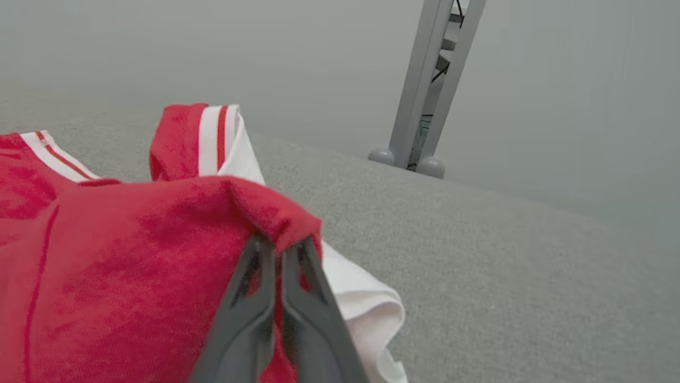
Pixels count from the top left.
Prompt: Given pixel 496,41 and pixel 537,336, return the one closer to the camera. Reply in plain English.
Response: Pixel 537,336 is nearer the lens.

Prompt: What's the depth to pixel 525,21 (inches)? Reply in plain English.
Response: Looks like 21.1 inches.

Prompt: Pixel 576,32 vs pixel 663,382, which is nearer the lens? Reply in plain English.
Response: Should be pixel 663,382.

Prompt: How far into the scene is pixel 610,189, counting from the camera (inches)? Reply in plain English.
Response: Maybe 24.0 inches.

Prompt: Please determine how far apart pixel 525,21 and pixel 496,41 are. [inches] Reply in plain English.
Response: ~1.4 inches

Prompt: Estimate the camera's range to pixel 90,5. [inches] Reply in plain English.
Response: About 25.2 inches.

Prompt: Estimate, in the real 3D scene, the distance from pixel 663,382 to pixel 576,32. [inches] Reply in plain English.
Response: It comes to 17.0 inches.

